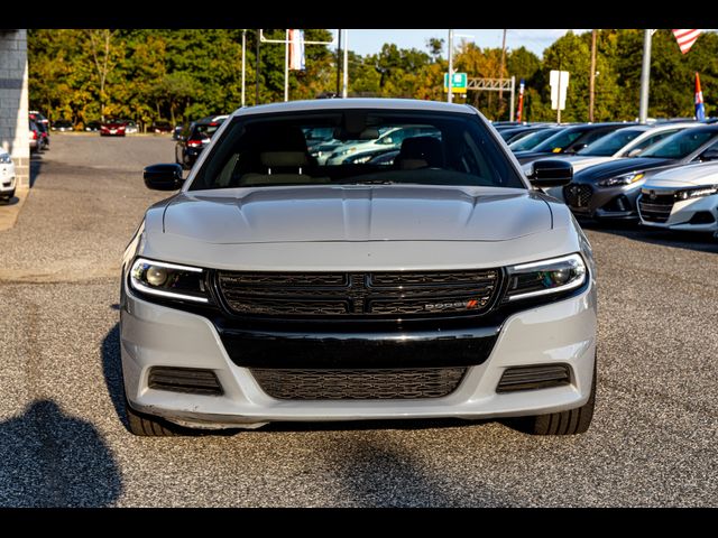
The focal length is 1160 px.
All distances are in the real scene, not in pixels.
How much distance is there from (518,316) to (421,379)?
0.43 metres

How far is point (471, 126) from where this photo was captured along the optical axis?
615 cm

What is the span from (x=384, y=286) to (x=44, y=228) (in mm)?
12818

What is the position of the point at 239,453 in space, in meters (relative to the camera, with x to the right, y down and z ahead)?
(-0.49, 0.75, 4.70)

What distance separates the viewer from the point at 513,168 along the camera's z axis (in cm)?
575

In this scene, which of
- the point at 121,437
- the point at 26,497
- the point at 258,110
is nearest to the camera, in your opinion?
the point at 26,497

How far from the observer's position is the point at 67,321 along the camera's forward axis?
26.6 feet

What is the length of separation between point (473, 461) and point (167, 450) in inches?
49.5

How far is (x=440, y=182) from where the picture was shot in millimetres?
5637

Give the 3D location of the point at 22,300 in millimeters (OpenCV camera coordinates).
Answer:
(-2672, 254, 9188)

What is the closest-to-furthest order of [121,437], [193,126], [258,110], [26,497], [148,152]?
[26,497] → [121,437] → [258,110] → [193,126] → [148,152]

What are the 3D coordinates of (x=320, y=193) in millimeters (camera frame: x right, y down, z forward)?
(-174, -341, 5203)

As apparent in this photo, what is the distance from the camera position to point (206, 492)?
4.17 metres

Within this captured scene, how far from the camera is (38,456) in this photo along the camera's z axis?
4629mm

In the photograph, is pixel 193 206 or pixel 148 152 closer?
pixel 193 206

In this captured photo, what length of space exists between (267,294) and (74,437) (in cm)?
129

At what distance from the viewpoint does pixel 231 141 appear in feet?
20.0

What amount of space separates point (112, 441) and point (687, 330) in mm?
4303

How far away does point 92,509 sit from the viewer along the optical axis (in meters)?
3.95

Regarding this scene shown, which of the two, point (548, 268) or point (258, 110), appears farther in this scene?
point (258, 110)

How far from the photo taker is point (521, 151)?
22234 mm

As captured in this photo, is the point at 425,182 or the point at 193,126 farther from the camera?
the point at 193,126

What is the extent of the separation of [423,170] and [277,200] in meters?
0.99
